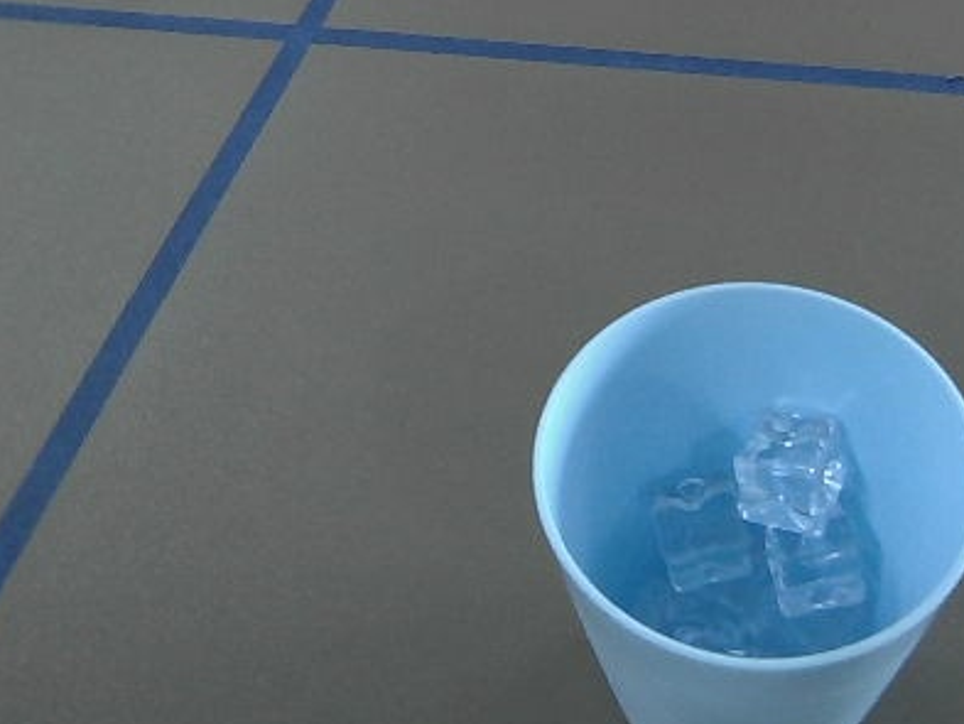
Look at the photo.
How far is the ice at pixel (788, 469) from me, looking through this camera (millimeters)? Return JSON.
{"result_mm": 228}

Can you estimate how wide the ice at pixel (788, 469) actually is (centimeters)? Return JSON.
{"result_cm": 2.3}

